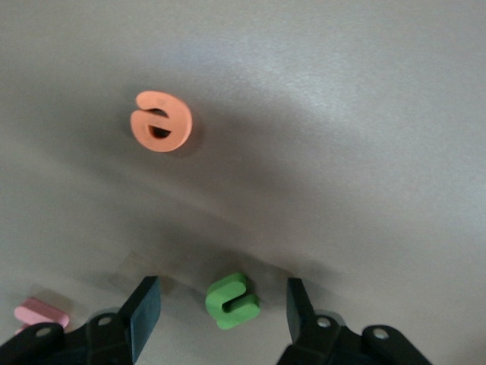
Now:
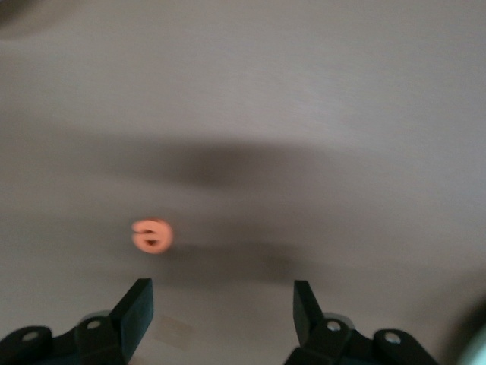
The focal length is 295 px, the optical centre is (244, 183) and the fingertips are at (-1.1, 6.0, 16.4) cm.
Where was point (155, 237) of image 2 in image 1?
[165, 125]
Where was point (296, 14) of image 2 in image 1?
out of view
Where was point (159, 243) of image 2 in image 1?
[169, 136]
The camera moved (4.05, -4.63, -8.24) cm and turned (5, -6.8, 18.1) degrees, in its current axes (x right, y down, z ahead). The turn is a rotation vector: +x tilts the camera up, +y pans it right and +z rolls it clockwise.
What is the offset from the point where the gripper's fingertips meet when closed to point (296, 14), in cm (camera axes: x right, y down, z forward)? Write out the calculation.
Match in image 1: out of view, so can't triangulate
Depth by eye ≈ 19.0 cm
Right of the camera = (x - centre x) * depth / focal length = (296 - 244) * 19.0 / 295 = 3.3 cm
Down from the camera = (y - centre y) * depth / focal length = (14 - 183) * 19.0 / 295 = -10.9 cm
Offset = (right, down, depth) - fingertips = (3.3, -10.9, 19.0) - (-1.1, 6.0, 16.4) = (4.4, -16.9, 2.6) cm
Between the fingers? no
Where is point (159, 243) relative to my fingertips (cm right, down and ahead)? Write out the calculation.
Match in image 1: (169, 136)
Lens distortion: small
Without the rotation = (169, 136) rotated by (-5, 6.8, -18.1) degrees = (199, 182)
Parallax in y = 182 - 243 = -61 px
Pixels from centre = 182 - 183 = -1 px
Depth = (focal length * move down - pixels from centre * move ahead) / parallax = (295 * (-4.63) - (-1) * (-8.24)) / (-61) = (-1365.85 - 8.24) / (-61) = -1374.09 / (-61) = 22.5 cm
Right of the camera = (x - centre x) * depth / focal length = (159 - 244) * 22.5 / 295 = -6.5 cm
Down from the camera = (y - centre y) * depth / focal length = (243 - 183) * 22.5 / 295 = 4.6 cm
Offset = (right, down, depth) - fingertips = (-6.5, 4.6, 22.5) - (-1.1, 6.0, 16.4) = (-5.4, -1.4, 6.1) cm
Between the fingers? no
